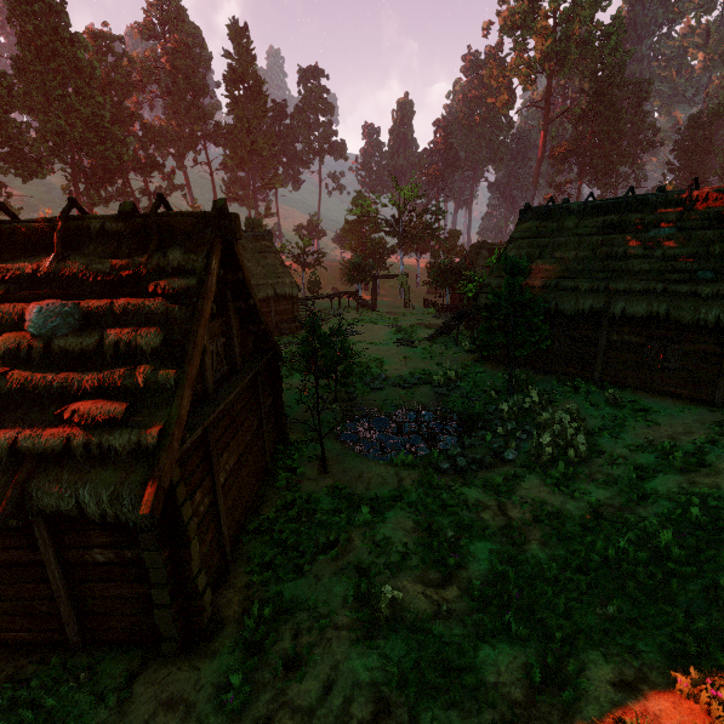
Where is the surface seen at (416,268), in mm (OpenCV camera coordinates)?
(9516, -16385, 68527)

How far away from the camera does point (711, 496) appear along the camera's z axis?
8852 mm

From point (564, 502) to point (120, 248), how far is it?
41.4 feet

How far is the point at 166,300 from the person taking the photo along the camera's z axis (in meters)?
7.52

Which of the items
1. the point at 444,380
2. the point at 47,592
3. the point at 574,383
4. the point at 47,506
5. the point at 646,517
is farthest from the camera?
the point at 444,380

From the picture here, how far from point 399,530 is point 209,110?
65.8 m

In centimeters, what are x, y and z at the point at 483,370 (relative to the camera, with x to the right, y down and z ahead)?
(622, 44, 2008)

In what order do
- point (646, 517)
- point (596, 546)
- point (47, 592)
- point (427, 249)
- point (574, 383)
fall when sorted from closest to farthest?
point (47, 592) → point (596, 546) → point (646, 517) → point (574, 383) → point (427, 249)

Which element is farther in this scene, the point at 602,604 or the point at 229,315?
the point at 229,315

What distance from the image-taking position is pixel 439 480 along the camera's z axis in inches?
457

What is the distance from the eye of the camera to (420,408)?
18.6 meters

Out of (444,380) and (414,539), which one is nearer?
(414,539)

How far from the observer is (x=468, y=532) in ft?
30.7

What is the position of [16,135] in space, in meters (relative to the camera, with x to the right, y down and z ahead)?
(-33.27, -21.79, 37.06)

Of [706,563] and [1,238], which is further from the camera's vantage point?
[1,238]

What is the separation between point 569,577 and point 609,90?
73603 mm

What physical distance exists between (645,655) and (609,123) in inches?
2899

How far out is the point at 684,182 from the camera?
59325 millimetres

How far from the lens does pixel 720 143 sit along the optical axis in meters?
71.1

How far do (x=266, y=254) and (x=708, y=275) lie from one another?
26.7 meters

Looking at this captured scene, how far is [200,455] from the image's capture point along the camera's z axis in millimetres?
7732

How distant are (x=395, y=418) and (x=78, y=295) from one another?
43.6ft

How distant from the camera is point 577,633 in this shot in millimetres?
6450
